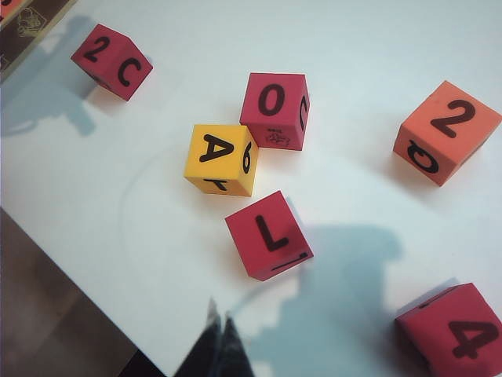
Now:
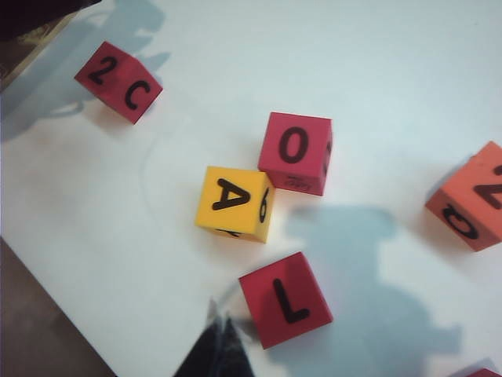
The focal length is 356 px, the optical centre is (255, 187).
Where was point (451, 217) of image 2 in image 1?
[415, 155]
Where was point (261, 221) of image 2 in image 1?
[245, 172]
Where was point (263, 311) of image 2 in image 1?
[247, 243]
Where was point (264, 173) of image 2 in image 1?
[246, 127]
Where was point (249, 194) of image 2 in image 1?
[232, 145]
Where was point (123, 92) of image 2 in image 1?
[116, 68]
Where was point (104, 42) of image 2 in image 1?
[98, 25]
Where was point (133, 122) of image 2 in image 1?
[127, 99]
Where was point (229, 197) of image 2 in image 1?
[215, 150]
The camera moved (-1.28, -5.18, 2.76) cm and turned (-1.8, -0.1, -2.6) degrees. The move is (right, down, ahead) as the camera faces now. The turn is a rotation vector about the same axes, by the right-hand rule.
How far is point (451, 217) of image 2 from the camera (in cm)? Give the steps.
Same point in image 1: (415, 155)
Lens distortion: small
Corrected for the turn = (415, 155) rotated by (1.8, 0.1, 2.6) degrees = (418, 151)
Shift in y = 151 - 217 = -66 px
Pixels from centre = 151 - 187 = -36 px
Depth = (focal length * move down - pixels from centre * move ahead) / shift = (356 * (-5.18) - (-36) * 2.76) / (-66) = (-1844.08 - (-99.36)) / (-66) = -1744.72 / (-66) = 26.4 cm
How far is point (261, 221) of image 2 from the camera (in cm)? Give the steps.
Same point in image 1: (245, 172)
Lens distortion: small
Corrected for the turn = (245, 172) rotated by (1.8, 0.1, 2.6) degrees = (247, 160)
Shift in y = 160 - 221 = -61 px
Pixels from centre = 160 - 187 = -27 px
Depth = (focal length * move down - pixels from centre * move ahead) / shift = (356 * (-5.18) - (-27) * 2.76) / (-61) = (-1844.08 - (-74.52)) / (-61) = -1769.56 / (-61) = 29.0 cm
